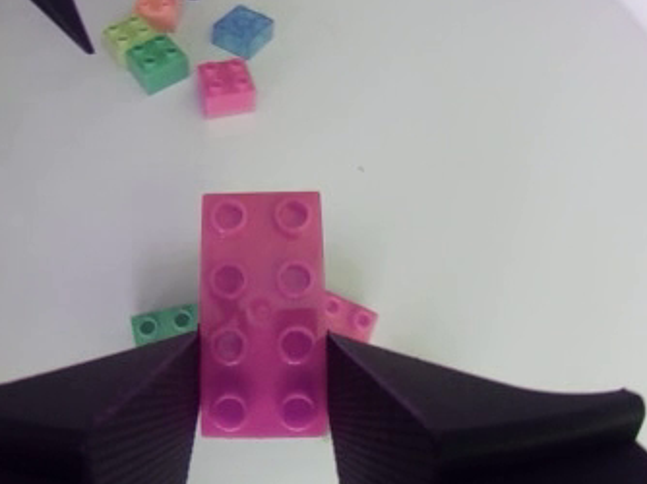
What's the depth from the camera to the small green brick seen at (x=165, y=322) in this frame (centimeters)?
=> Estimated at 19.1 cm.
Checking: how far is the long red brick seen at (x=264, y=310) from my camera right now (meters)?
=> Depth: 0.105 m.
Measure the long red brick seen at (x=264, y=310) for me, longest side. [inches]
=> Best guess, 2.4 in.
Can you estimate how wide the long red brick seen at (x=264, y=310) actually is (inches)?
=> About 1.2 in, judging by the image.
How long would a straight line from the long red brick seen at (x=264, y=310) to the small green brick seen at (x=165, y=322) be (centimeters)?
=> The distance is about 10.0 cm.
